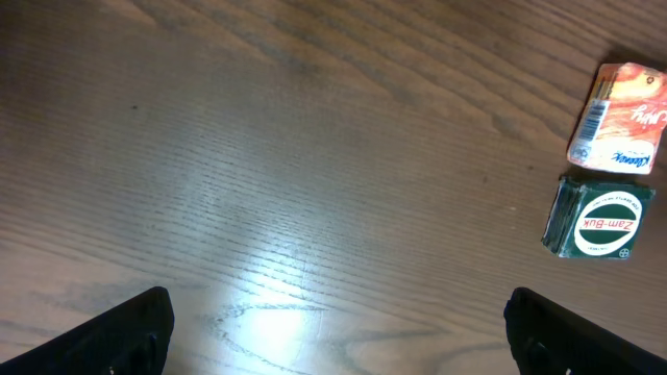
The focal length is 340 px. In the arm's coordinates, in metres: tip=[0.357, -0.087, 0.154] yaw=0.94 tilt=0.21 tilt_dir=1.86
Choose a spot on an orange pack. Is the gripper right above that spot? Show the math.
Orange pack: pixel (615, 142)
Going straight down, the gripper lands at: (306, 170)
Gap right in the image ≈ 0.220 m
Gap up in the image ≈ 0.027 m
Image right, in the arm's axes = (cos(yaw), sin(yaw)) = (cos(0.94), sin(0.94)) = (0.590, 0.808)
Image up, in the arm's axes = (-sin(yaw), cos(yaw)) = (-0.808, 0.590)
Move = gap right · image right + gap up · image up = 0.220 · (0.590, 0.808) + 0.027 · (-0.808, 0.590) = (0.108, 0.194) m
Goal = tip + move = (0.357, -0.087) + (0.108, 0.194) = (0.465, 0.107) m
Length of the move = √(0.108² + 0.194²) = 0.222 m
Lined up (within 0.02 m)? 0.222 ≥ 0.02, so no
